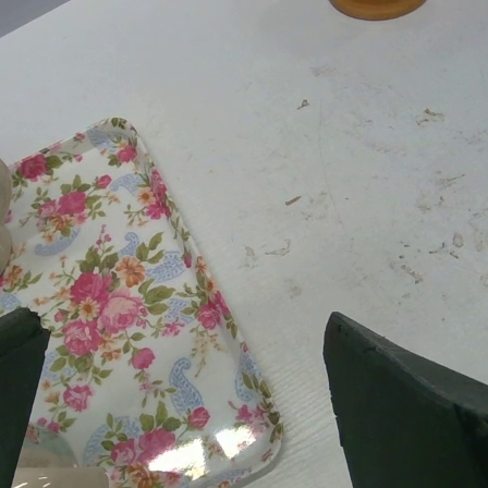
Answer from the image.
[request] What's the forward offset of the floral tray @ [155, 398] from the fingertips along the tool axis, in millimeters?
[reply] Roughly 44mm ahead of the tips.
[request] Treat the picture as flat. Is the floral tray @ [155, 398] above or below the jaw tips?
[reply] The floral tray @ [155, 398] appears below the jaw tips in the picture.
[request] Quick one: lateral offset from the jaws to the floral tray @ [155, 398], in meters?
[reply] About 0.02m to the left, I think.
